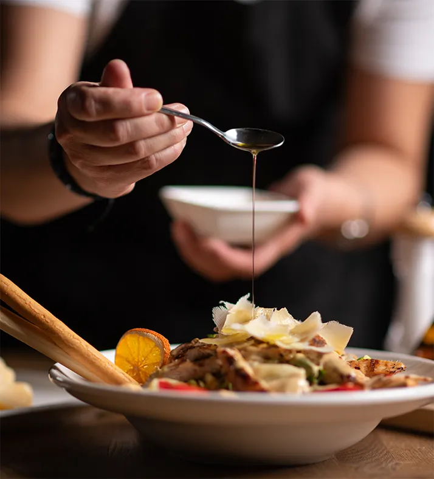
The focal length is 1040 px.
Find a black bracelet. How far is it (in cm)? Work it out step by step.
Location: (62, 169)
Endpoints: (48, 135), (96, 200)
Apparent size = √((96 - 48)² + (200 - 135)²) = 81 px
True size ≈ 6.3 cm
Depth = focal length × true size / apparent size = 1040 × 6.3 / 81 = 80.9 cm
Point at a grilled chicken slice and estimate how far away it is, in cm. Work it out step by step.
Location: (190, 369)
Endpoints: (156, 374), (220, 365)
Apparent size = √((220 - 156)² + (374 - 365)²) = 65 px
True size ≈ 3.9 cm
Depth = focal length × true size / apparent size = 1040 × 3.9 / 65 = 62.4 cm
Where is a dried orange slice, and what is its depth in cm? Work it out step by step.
Location: (141, 353)
Endpoints: (117, 365), (167, 340)
Apparent size = √((167 - 117)² + (365 - 340)²) = 56 px
True size ≈ 3.9 cm
Depth = focal length × true size / apparent size = 1040 × 3.9 / 56 = 72.4 cm
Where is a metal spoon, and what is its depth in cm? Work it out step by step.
Location: (237, 134)
Endpoints: (160, 110), (281, 144)
Apparent size = √((281 - 160)² + (144 - 110)²) = 126 px
True size ≈ 8.8 cm
Depth = focal length × true size / apparent size = 1040 × 8.8 / 126 = 72.6 cm
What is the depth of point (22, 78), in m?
1.160
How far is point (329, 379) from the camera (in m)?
0.620
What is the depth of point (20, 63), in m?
1.165
